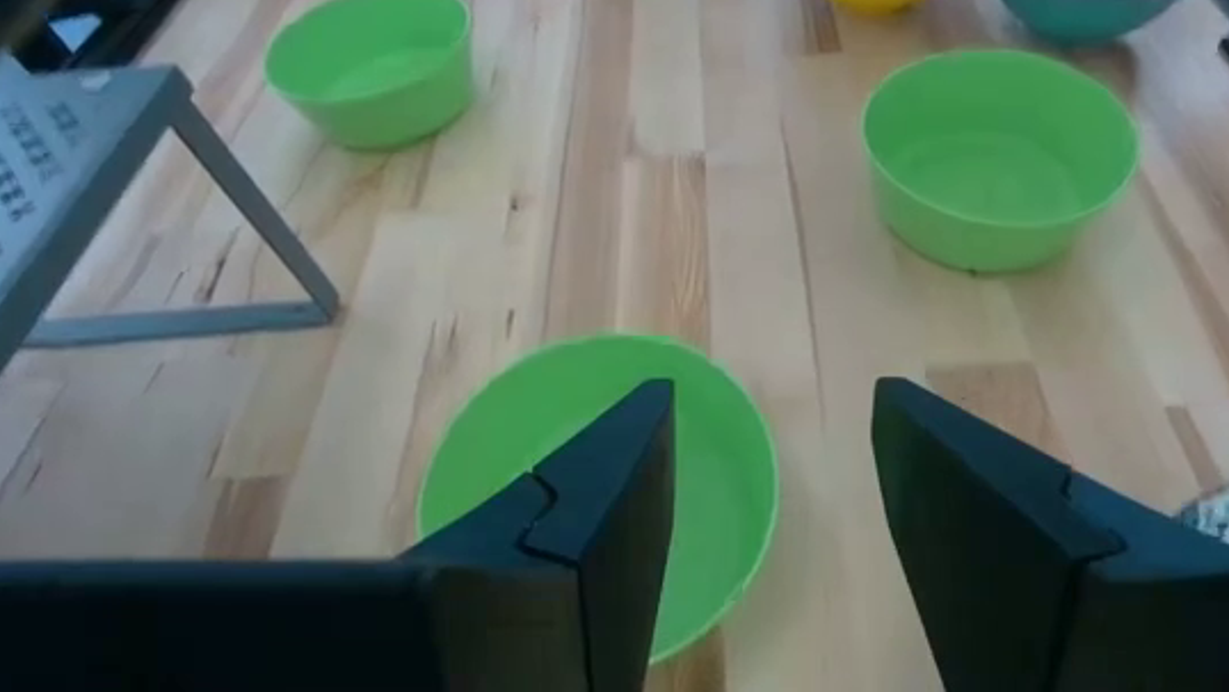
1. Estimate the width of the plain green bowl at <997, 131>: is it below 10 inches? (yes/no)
yes
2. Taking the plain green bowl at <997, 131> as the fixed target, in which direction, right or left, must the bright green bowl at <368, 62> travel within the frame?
right
